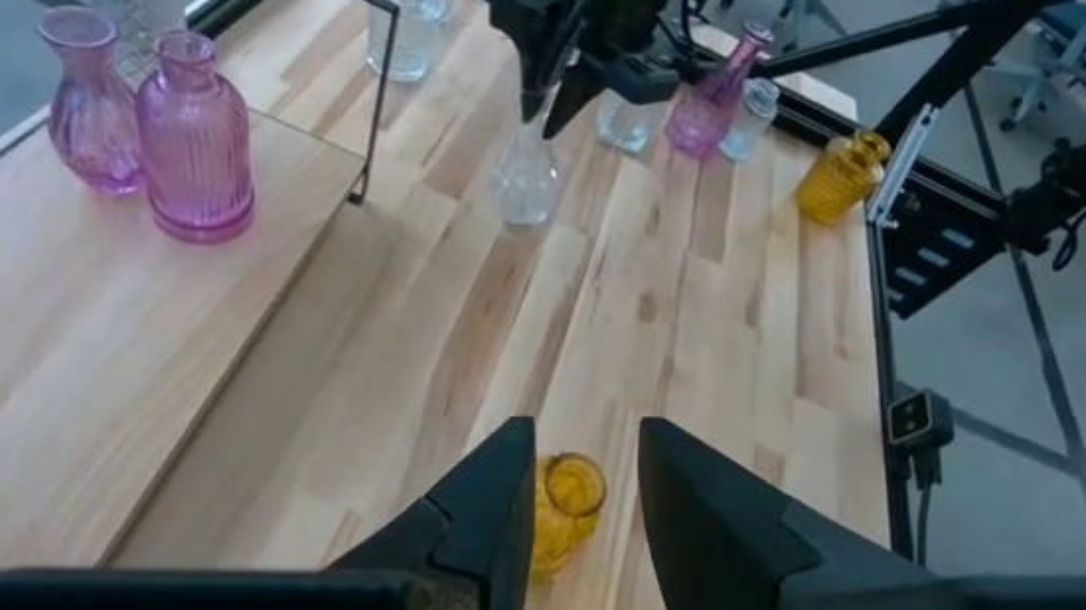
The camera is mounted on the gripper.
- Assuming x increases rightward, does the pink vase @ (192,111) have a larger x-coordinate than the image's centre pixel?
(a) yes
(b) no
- b
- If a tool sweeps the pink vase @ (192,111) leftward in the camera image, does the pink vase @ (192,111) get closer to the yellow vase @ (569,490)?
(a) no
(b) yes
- a
